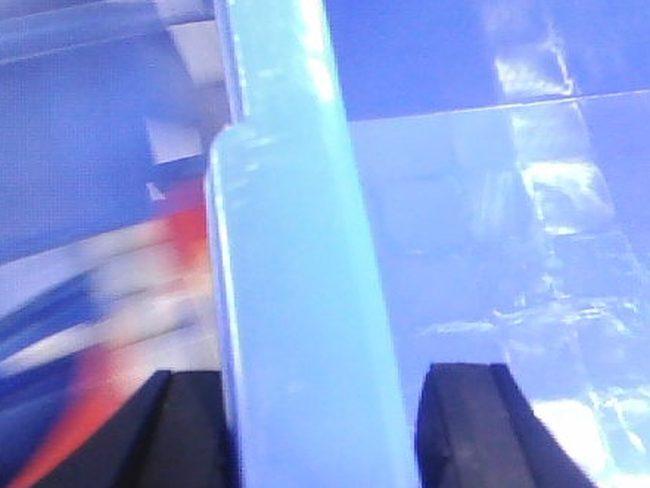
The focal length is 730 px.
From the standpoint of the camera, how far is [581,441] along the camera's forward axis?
274 mm

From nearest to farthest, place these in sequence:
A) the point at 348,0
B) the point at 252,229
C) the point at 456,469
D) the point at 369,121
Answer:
the point at 456,469 → the point at 252,229 → the point at 348,0 → the point at 369,121

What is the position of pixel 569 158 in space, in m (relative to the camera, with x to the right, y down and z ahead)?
(0.106, -0.037, 0.316)

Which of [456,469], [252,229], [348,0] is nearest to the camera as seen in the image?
[456,469]

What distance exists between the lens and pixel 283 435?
0.308 feet

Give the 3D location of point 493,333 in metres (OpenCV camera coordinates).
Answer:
(0.065, 0.035, 0.286)

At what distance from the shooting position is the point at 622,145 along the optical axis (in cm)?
32.0

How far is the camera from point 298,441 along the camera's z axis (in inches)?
3.68

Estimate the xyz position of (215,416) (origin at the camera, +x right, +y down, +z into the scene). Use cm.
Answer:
(-1.4, 2.3, 9.8)

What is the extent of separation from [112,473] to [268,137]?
2.13 inches

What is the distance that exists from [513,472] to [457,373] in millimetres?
19

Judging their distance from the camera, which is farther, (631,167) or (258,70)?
(631,167)

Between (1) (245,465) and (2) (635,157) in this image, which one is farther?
(2) (635,157)

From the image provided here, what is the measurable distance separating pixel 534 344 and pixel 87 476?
23.1 centimetres

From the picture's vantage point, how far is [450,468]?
8.6cm

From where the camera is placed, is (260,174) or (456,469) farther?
(260,174)

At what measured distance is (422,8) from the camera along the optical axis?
0.26m

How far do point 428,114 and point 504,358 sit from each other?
0.362 feet

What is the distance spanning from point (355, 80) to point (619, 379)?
0.505ft

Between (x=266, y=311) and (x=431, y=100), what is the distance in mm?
226

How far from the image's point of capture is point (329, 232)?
113 millimetres

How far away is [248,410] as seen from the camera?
3.76 inches

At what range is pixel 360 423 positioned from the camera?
0.10m
